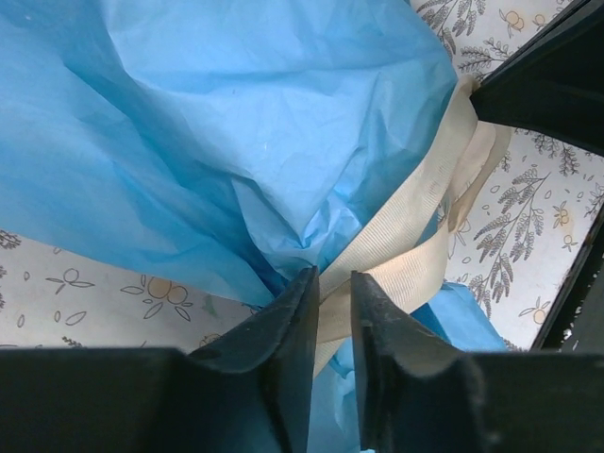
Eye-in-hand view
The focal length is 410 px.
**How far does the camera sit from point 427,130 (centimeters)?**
16

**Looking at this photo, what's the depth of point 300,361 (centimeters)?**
9

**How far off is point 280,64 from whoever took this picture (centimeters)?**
14

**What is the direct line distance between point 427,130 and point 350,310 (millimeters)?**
80

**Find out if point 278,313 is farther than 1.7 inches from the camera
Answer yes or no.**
Yes.

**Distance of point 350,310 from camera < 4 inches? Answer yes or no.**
No.

